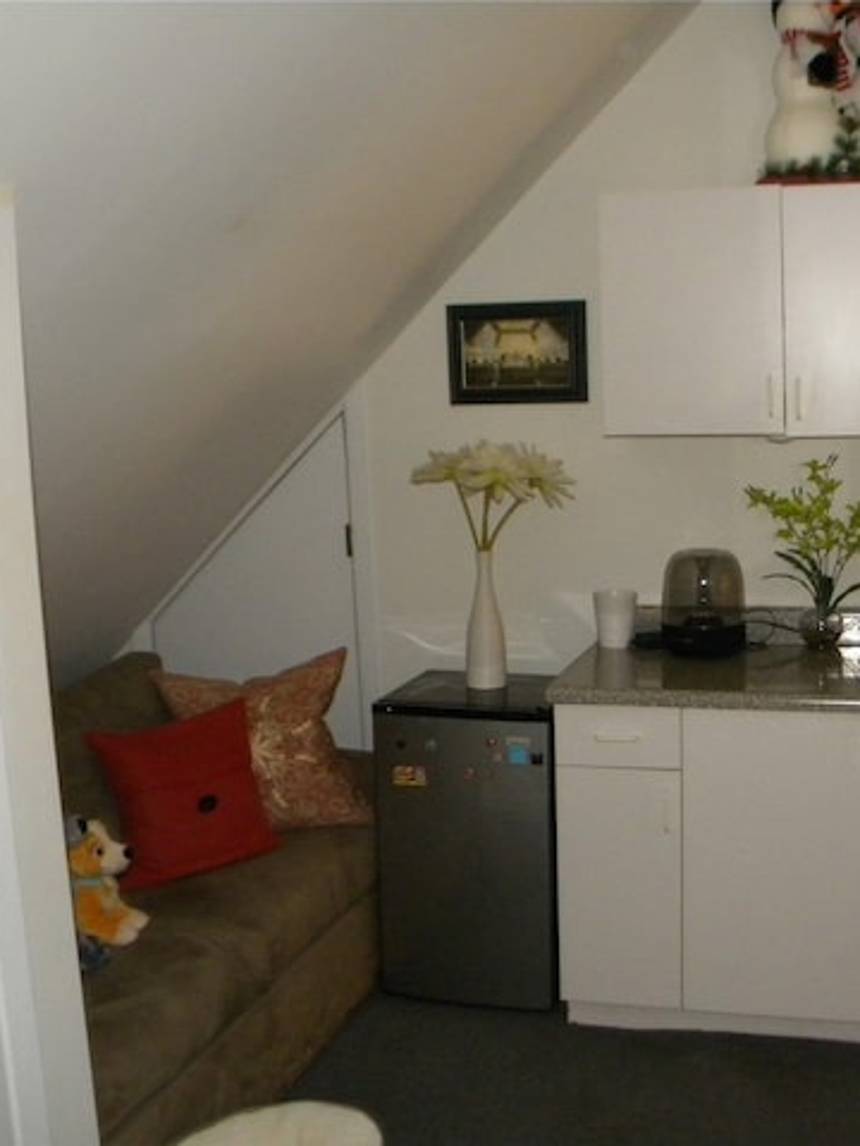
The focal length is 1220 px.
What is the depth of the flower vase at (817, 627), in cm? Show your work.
Endpoints: (797, 630), (844, 630)
Actual size ≈ 12.8 cm
Size in the image = 844 - 797 = 47 px
Distance = focal length · actual size / size in the image = 1220 · 12.8 / 47 = 332.3 cm
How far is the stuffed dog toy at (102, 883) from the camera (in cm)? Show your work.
Endpoints: (76, 815), (97, 965)
Actual size ≈ 32.8 cm
Size in the image = √((97 - 76)² + (965 - 815)²) = 151 px
Distance = focal length · actual size / size in the image = 1220 · 32.8 / 151 = 265.0 cm
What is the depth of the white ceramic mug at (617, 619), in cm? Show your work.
Endpoints: (615, 588), (615, 651)
Actual size ≈ 17.9 cm
Size in the image = 651 - 588 = 63 px
Distance = focal length · actual size / size in the image = 1220 · 17.9 / 63 = 346.6 cm
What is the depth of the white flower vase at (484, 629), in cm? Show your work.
Endpoints: (487, 550), (486, 691)
Actual size ≈ 38.5 cm
Size in the image = √((487 - 486)² + (691 - 550)²) = 141 px
Distance = focal length · actual size / size in the image = 1220 · 38.5 / 141 = 333.1 cm
